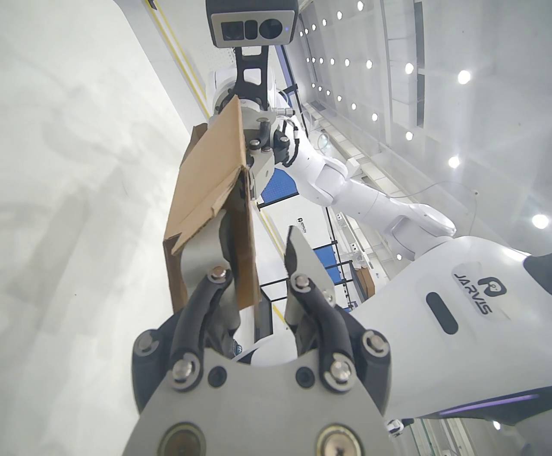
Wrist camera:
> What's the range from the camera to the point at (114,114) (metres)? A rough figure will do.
0.32 metres
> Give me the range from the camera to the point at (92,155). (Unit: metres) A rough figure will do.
0.26 metres
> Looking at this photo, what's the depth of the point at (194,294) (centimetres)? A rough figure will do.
8 centimetres
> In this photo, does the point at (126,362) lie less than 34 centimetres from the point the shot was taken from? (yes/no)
Yes
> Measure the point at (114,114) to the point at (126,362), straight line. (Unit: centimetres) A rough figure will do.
36 centimetres
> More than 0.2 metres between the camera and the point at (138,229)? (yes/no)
Yes
